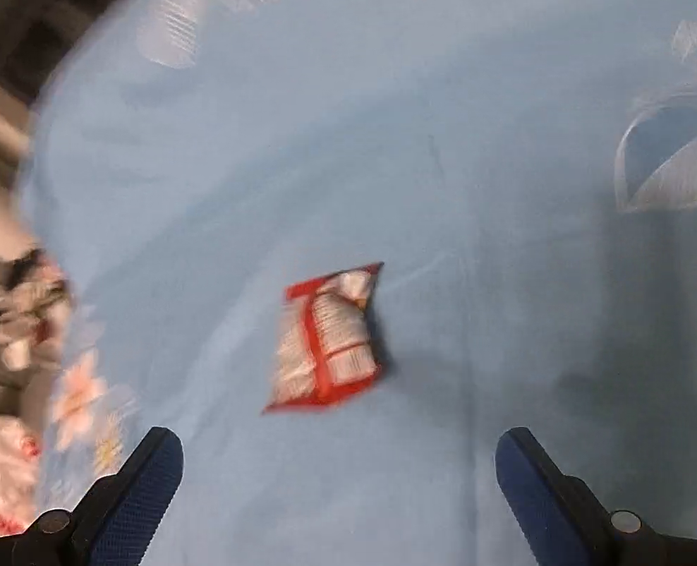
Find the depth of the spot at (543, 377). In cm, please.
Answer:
Approx. 15.7 cm.
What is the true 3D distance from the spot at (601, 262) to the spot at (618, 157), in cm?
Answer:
Approx. 6.0 cm.
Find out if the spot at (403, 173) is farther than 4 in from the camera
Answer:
Yes.
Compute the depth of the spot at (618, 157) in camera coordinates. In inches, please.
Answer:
Approx. 6.9 in.
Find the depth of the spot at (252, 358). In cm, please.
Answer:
Approx. 25.7 cm.
